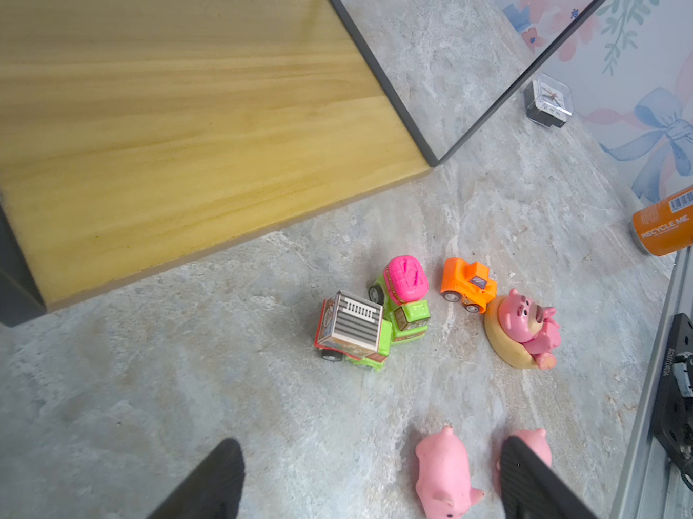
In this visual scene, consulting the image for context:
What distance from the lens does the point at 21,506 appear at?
145 mm

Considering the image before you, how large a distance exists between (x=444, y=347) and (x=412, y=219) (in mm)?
101

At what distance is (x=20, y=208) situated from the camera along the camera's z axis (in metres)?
0.172

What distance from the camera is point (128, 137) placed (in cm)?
20.4

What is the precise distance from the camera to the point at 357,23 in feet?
1.170

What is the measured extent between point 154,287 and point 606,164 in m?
0.617

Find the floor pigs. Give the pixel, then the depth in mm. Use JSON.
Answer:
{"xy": [447, 474], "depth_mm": 194}

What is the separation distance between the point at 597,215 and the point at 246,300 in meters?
0.461

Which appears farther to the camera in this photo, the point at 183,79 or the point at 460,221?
the point at 460,221

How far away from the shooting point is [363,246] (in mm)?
258

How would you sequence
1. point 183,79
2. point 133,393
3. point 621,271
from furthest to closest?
1. point 621,271
2. point 183,79
3. point 133,393

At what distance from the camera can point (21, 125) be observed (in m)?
0.184

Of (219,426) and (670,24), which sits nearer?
(219,426)

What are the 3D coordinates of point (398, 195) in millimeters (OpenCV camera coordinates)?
(46, -51, 292)

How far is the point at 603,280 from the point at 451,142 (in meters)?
0.238

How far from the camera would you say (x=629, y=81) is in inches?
20.34

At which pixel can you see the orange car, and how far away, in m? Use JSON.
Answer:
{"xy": [468, 284], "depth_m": 0.258}

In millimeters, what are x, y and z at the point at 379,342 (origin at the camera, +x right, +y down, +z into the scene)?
(19, 43, 192)

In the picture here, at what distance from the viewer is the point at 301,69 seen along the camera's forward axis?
28.1cm

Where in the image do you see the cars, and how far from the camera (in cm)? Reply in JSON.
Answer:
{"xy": [399, 310], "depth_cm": 22.1}
